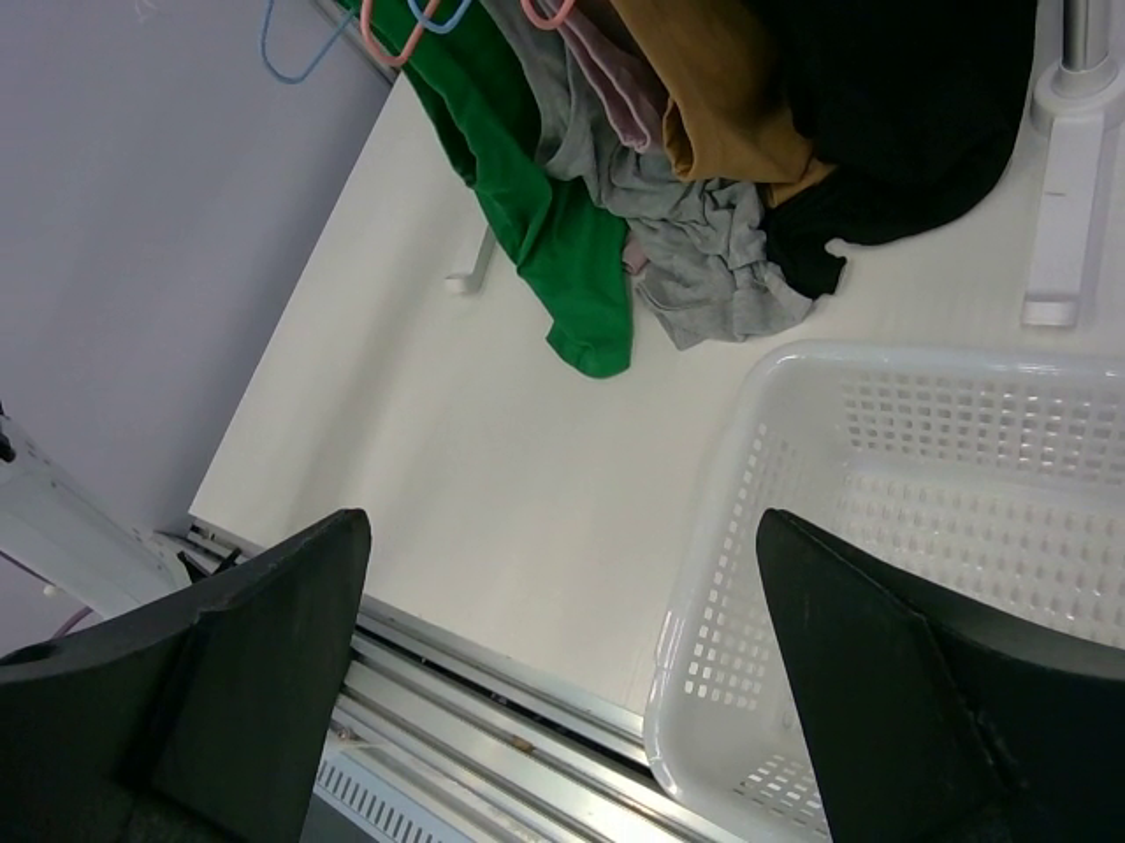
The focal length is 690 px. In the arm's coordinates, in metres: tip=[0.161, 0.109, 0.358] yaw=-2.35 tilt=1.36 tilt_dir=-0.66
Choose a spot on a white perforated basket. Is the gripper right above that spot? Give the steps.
White perforated basket: pixel (971, 466)
Spot straight below the gripper: (848, 679)
Gap right in the image ≈ 0.095 m
Gap up in the image ≈ 0.116 m
Image right, in the arm's axes = (cos(yaw), sin(yaw)) = (cos(-2.35), sin(-2.35)) = (-0.703, -0.711)
Image up, in the arm's axes = (-sin(yaw), cos(yaw)) = (0.711, -0.703)
Move = gap right × image right + gap up × image up = 0.095 × (-0.703, -0.711) + 0.116 × (0.711, -0.703) = (0.016, -0.149) m
Goal = tip + move = (0.161, 0.109) + (0.016, -0.149) = (0.177, -0.040) m
Distance to move = √(0.016² + (-0.149)²) = 0.150 m
Lined up (within 0.02 m)? 0.150 ≥ 0.02, so no
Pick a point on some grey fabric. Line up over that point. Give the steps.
Grey fabric: pixel (709, 281)
Spot straight below the gripper: (848, 679)
Gap right in the image ≈ -0.050 m
Gap up in the image ≈ 0.304 m
Image right, in the arm's axes = (cos(yaw), sin(yaw)) = (cos(-2.35), sin(-2.35)) = (-0.703, -0.711)
Image up, in the arm's axes = (-sin(yaw), cos(yaw)) = (0.711, -0.703)
Move = gap right × image right + gap up × image up = -0.050 × (-0.703, -0.711) + 0.304 × (0.711, -0.703) = (0.251, -0.178) m
Goal = tip + move = (0.161, 0.109) + (0.251, -0.178) = (0.412, -0.069) m
Distance to move = √(0.251² + (-0.178)²) = 0.308 m
Lined up already (within 0.02 m)? 0.308 ≥ 0.02, so no
